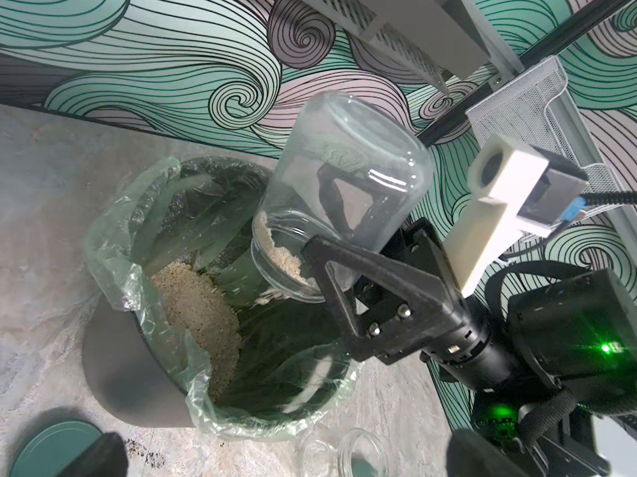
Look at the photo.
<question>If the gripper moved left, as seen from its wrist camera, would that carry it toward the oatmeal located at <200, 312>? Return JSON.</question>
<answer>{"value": "yes"}</answer>
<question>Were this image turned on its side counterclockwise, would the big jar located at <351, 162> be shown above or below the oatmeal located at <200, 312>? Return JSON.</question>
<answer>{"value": "above"}</answer>
